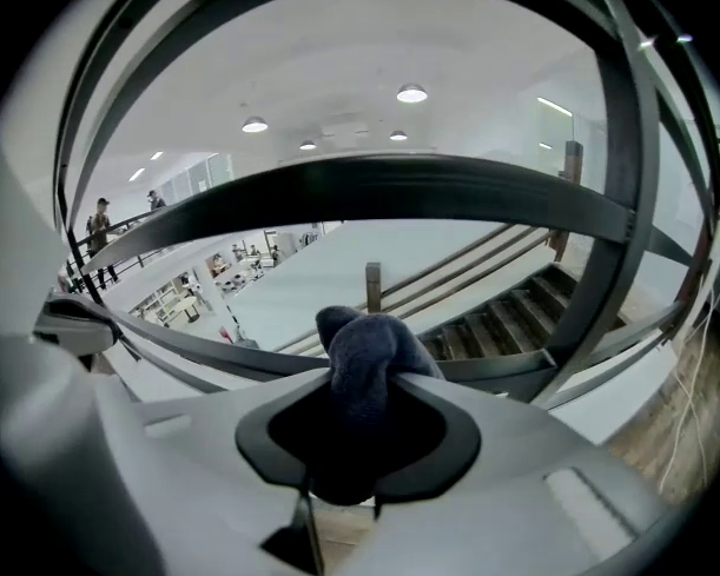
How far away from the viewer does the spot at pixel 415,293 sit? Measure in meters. Approx. 1.700 meters
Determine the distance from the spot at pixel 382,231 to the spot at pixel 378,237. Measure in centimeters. Approx. 6.1 centimeters
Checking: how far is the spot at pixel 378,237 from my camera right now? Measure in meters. Approx. 1.516 meters
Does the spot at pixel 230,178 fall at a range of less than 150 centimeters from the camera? No
